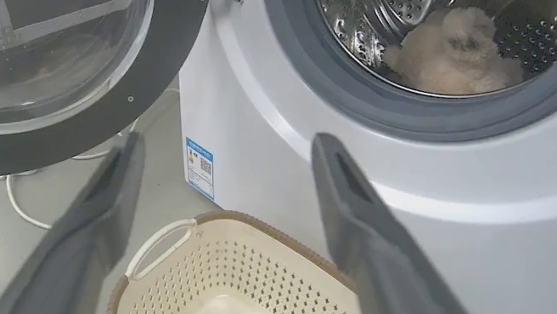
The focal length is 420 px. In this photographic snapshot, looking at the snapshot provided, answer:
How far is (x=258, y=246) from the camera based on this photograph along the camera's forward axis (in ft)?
1.927

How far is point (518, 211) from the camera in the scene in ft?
1.373

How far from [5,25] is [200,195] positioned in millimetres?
529

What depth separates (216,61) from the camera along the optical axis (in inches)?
22.69

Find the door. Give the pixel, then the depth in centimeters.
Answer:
(177, 31), 47.8 centimeters

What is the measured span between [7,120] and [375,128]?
0.386 m

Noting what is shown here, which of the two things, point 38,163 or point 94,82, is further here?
point 38,163

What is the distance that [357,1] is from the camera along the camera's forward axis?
30.28 inches

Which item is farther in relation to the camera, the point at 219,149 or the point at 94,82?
the point at 219,149

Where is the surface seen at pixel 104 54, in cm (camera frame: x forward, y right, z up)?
(38.1, -17.0, 9.9)

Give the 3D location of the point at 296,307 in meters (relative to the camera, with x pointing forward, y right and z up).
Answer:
(0.597, 0.023, -0.205)

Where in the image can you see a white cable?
(17, 206)

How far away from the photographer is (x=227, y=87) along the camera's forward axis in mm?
586

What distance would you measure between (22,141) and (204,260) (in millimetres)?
297

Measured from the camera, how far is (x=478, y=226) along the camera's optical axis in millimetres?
442

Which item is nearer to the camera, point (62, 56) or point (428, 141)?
point (62, 56)

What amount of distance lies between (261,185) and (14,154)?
1.122 feet

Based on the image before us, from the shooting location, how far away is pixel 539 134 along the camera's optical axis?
15.10 inches

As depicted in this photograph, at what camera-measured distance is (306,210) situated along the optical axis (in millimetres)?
597
